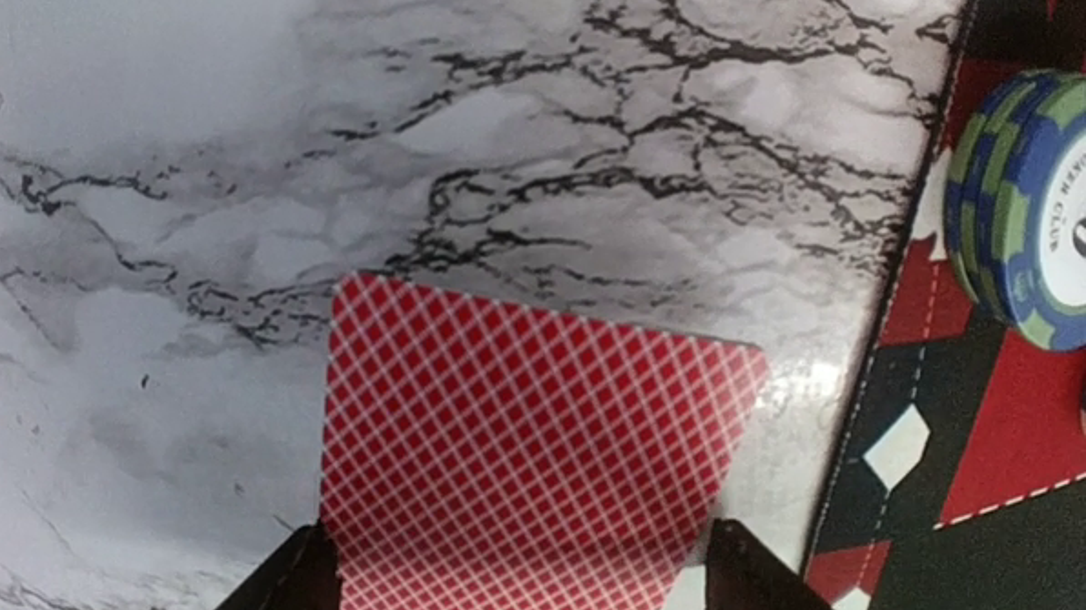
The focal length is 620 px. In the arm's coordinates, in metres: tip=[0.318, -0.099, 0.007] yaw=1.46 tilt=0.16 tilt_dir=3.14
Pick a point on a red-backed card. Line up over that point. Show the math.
Red-backed card: pixel (529, 461)
Spot straight below the gripper: (520, 558)
Error right in the picture ~ 0.002 m
Error up in the picture ~ 0.020 m
Picture right, in the arm's axes = (cos(yaw), sin(yaw)) = (cos(1.46), sin(1.46)) = (0.111, 0.994)
Picture up, in the arm's axes = (-sin(yaw), cos(yaw)) = (-0.994, 0.111)
Move = error right * picture right + error up * picture up = 0.002 * (0.111, 0.994) + 0.020 * (-0.994, 0.111) = (-0.020, 0.004) m
Goal = tip + move = (0.318, -0.099) + (-0.020, 0.004) = (0.298, -0.095) m
Length of the move = sqrt((-0.020)**2 + 0.004**2) = 0.02040 m
Lined up already (within 0.02 m)? 0.02040 >= 0.02, so no
